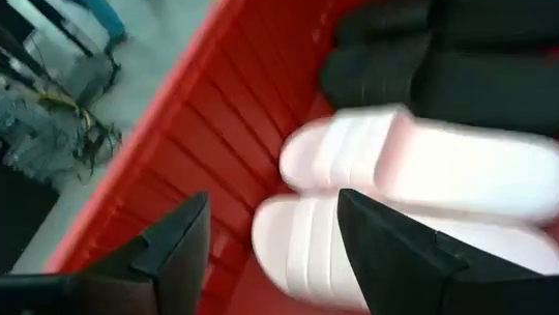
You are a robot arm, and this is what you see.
Which half of the frame is the worse place to drop a tool that must not touch the textured pink slide near (422, 164), left or right?

right

Scanning the photo from top to bottom, do you reach the black slide near (488, 20) before the textured pink slide near (422, 164)?

yes

Should the operator aim the camera further left or right to push the textured pink slide near (422, 164) out of the frame sooner?

left

